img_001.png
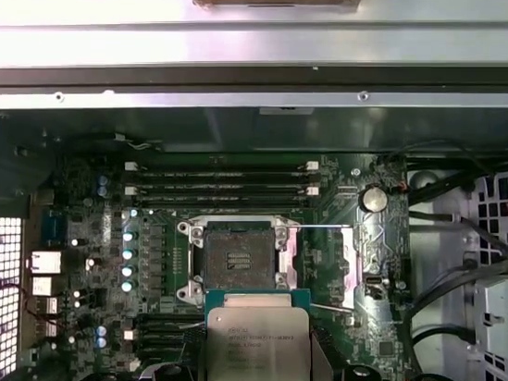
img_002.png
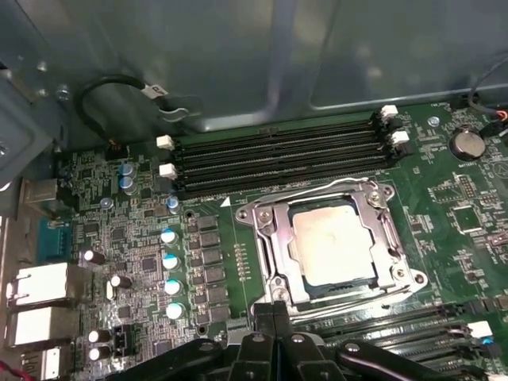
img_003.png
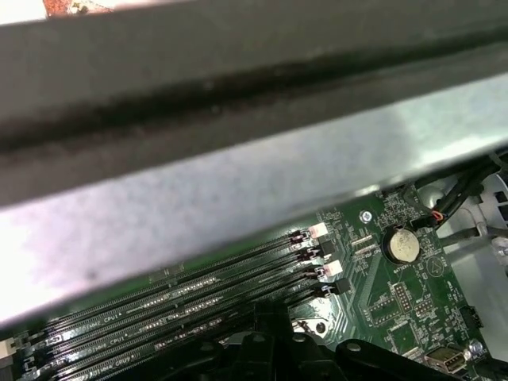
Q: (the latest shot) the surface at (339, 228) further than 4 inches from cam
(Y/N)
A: Y
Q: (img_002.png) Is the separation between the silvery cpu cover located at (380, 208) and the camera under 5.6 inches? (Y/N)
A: N
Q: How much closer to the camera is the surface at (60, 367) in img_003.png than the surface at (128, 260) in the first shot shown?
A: 6.4 inches
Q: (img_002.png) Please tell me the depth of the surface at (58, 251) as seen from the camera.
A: Around 6.9 inches
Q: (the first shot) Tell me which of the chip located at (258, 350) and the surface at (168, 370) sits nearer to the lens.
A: The surface at (168, 370)
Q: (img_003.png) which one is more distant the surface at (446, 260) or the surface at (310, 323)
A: The surface at (446, 260)
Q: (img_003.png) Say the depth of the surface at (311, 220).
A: Around 7.1 inches
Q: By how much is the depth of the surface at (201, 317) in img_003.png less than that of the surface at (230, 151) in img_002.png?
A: 2.1 inches
